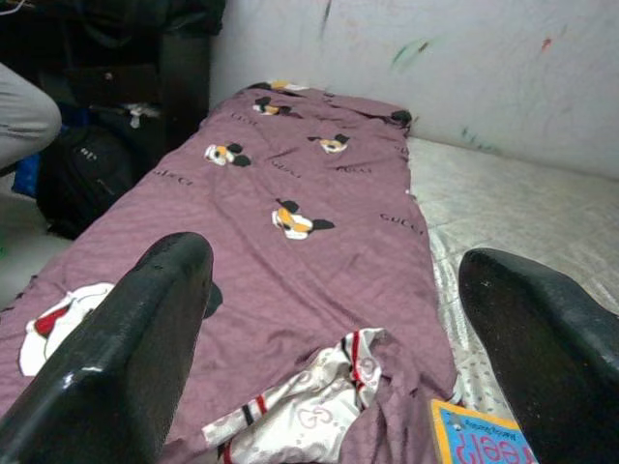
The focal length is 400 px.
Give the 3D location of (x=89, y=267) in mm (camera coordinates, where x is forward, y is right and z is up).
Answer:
(578, -326, -50)

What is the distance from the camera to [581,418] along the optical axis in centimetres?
6.0

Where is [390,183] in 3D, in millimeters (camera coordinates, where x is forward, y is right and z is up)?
(983, 196, 125)

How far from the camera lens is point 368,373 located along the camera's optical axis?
0.441 m

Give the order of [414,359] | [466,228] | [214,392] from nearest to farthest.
[214,392] < [414,359] < [466,228]

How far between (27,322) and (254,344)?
11.03 inches

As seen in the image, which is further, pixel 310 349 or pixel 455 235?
pixel 455 235

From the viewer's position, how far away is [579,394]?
0.060m

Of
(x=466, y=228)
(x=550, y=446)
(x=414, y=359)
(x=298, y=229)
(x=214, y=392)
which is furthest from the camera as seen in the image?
(x=466, y=228)

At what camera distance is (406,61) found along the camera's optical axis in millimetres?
1339

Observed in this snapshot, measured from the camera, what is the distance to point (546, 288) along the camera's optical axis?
0.072m

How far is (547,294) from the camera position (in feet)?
0.232

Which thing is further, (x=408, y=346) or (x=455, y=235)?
(x=455, y=235)

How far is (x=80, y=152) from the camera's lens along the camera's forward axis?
3.689ft

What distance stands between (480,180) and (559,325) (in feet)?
4.065

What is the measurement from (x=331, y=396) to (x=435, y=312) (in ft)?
0.749

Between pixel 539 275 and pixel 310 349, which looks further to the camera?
pixel 310 349

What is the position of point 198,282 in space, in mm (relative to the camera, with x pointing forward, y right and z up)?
(91, -26, -11)

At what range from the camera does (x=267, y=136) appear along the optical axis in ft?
3.622

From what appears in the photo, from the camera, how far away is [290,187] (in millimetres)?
895

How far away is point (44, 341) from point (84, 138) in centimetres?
87.4

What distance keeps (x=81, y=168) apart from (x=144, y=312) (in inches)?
48.53

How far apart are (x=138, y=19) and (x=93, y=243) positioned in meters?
0.677
